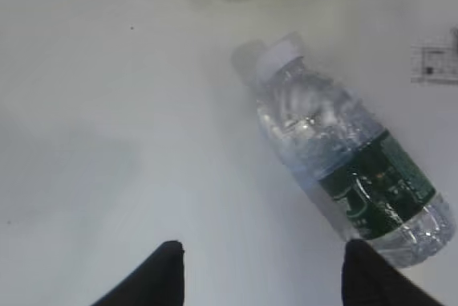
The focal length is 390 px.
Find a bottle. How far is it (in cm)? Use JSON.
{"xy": [349, 153], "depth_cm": 25.5}
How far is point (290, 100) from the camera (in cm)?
26.8
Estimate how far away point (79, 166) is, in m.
0.29
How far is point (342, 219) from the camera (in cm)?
30.5
